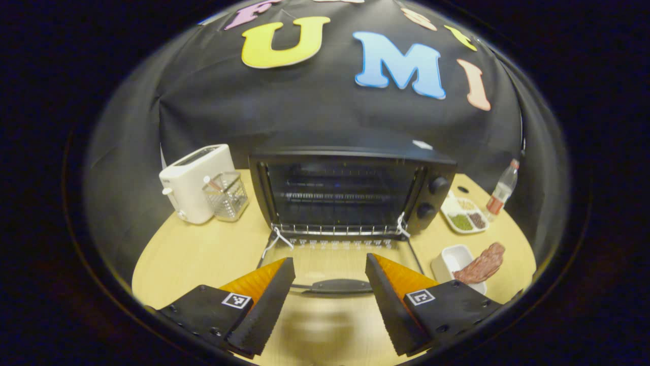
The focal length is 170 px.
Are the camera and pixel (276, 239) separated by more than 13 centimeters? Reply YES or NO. YES
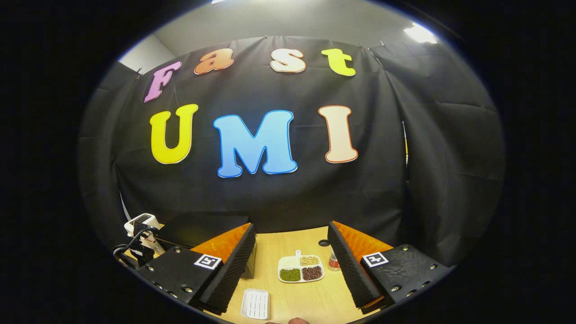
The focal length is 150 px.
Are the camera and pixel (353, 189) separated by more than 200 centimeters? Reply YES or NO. NO
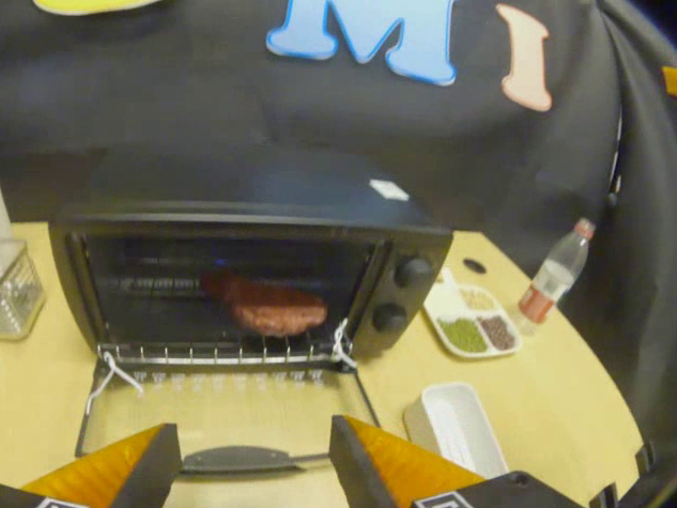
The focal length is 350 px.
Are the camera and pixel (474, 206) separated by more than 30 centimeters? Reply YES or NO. YES
